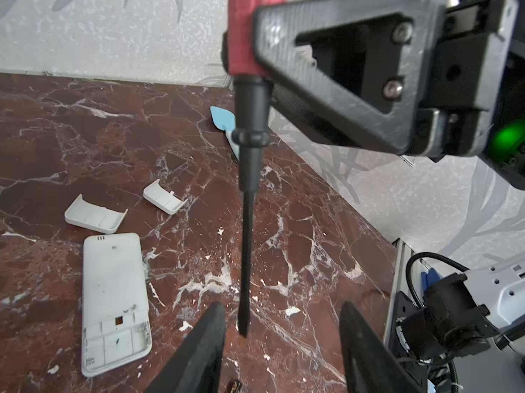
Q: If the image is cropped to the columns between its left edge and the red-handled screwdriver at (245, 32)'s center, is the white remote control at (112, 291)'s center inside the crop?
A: yes
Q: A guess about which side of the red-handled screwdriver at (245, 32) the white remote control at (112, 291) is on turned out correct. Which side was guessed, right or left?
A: left
